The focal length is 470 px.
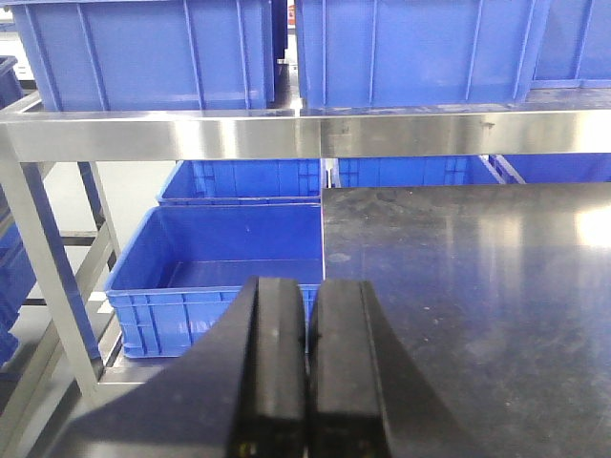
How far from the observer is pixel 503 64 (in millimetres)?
640

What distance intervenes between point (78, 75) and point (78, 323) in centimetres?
43.4

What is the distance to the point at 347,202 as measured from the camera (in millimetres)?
619

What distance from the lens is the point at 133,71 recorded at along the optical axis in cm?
64.3

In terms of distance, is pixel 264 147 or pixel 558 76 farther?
pixel 558 76

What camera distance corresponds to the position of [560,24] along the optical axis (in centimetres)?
70.7

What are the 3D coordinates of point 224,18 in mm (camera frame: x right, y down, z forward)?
(-89, -246, 609)

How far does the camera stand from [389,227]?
56.3 centimetres

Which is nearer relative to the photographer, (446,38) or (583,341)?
(583,341)

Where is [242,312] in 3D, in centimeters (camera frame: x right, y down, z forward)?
(-1.1, 2.2, 9.9)

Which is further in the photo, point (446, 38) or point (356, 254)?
point (446, 38)

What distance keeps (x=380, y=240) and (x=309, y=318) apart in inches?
17.49

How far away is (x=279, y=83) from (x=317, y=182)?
71.9cm

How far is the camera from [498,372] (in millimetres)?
370

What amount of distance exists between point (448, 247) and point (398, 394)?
0.472m

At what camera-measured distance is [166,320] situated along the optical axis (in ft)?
2.967

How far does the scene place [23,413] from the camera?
3.843ft
